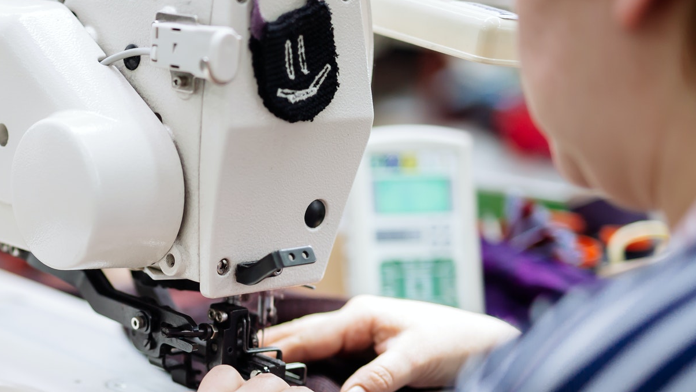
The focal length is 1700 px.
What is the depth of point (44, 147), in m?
1.021
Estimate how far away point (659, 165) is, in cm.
79.3
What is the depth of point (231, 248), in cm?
102.8
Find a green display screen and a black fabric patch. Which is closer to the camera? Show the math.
Green display screen: at (413, 196), depth ≈ 152.4 cm
Black fabric patch: at (297, 63), depth ≈ 100.2 cm
Compare the depths: 100.2 < 152.4
Closer: black fabric patch
